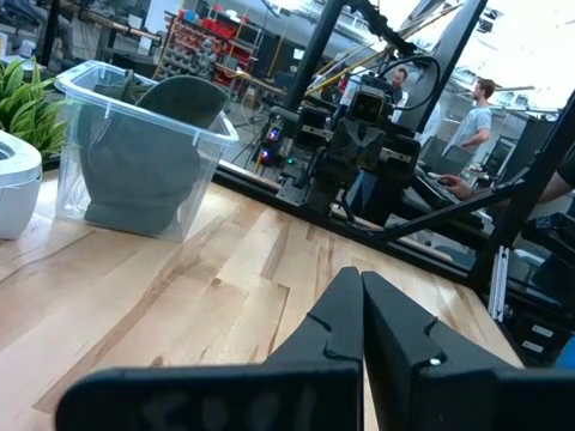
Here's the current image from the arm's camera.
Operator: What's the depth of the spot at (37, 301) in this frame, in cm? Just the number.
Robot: 33.2
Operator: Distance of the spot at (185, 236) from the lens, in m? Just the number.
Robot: 0.512
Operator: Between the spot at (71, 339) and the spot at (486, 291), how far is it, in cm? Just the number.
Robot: 71.8
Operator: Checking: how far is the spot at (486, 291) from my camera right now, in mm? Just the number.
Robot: 745
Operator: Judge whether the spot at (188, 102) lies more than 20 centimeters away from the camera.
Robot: yes
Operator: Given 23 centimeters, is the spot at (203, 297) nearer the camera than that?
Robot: no
